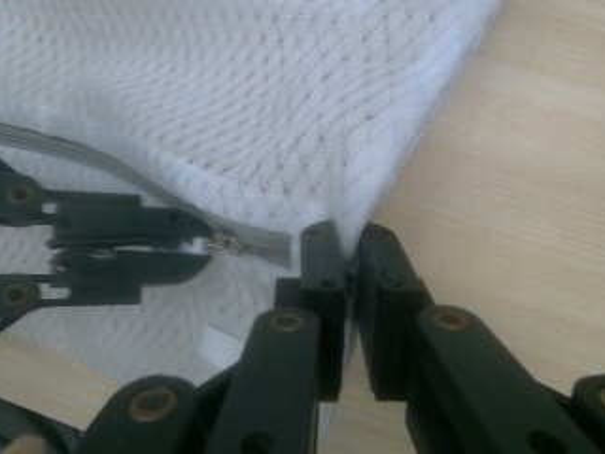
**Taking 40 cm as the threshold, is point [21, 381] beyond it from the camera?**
No.

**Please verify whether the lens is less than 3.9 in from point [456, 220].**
No.

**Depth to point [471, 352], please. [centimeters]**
Point [471, 352] sits about 6.2 cm away.

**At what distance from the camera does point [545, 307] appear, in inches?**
6.3 in or so.

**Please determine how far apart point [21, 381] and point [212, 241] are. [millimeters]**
Looks like 140 mm.

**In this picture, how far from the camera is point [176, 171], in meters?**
The camera is 0.136 m from point [176, 171].

